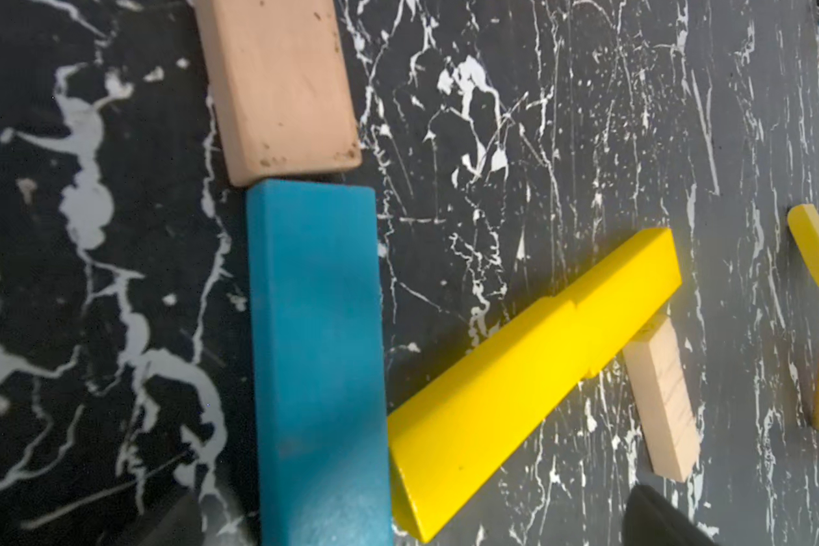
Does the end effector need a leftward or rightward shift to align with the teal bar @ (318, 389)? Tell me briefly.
Left, judging by the image.
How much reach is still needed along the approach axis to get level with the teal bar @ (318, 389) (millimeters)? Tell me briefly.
15 mm forward.
